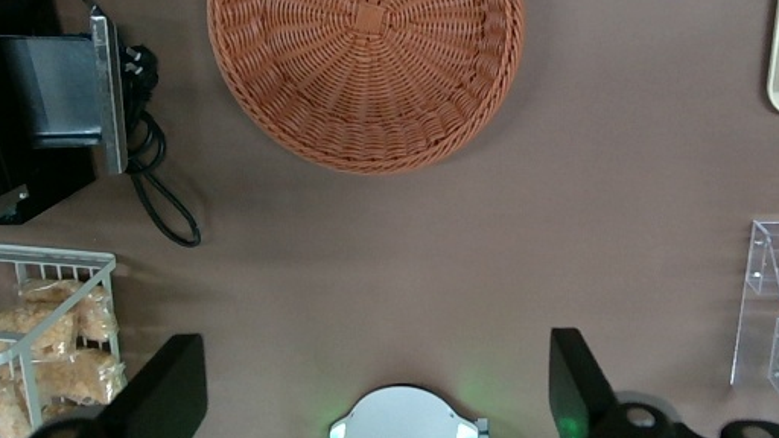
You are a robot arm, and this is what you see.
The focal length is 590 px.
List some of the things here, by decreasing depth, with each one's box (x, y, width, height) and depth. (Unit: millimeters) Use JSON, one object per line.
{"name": "plastic-wrapped bread", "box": [35, 348, 90, 57], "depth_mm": 700}
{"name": "plastic-wrapped bread", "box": [21, 278, 96, 64], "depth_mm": 685}

